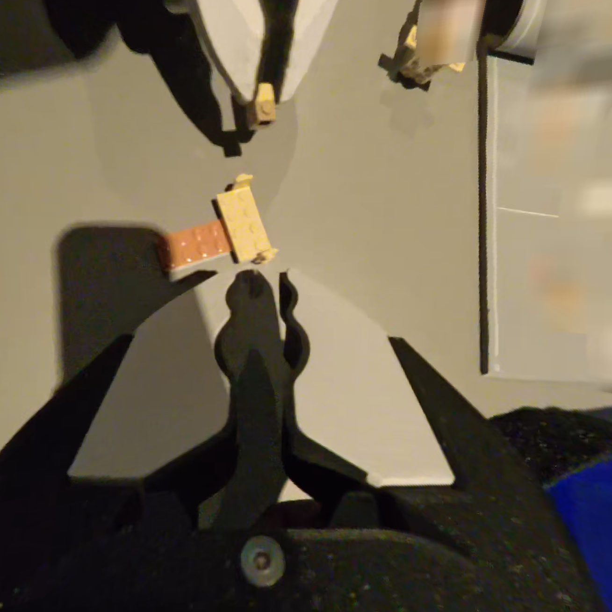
Out of the orange plate @ [198, 245] and the grey table @ [371, 192], closest to the camera is the orange plate.
Out of the spot at [185, 459] and the spot at [529, 377], closest to the camera is the spot at [185, 459].
Out of the spot at [61, 270] and the spot at [601, 548], closest to the camera is the spot at [61, 270].
Out of the spot at [96, 215] and the spot at [465, 339], closest to the camera is the spot at [96, 215].
